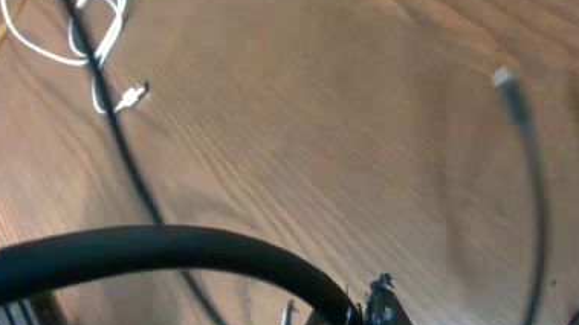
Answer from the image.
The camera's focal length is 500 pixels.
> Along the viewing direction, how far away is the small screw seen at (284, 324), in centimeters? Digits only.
32.9
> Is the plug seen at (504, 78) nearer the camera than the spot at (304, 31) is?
yes
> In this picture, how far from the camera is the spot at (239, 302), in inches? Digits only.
14.2
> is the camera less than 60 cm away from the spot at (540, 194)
yes
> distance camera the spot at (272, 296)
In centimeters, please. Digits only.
34.5
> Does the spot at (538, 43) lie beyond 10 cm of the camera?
yes
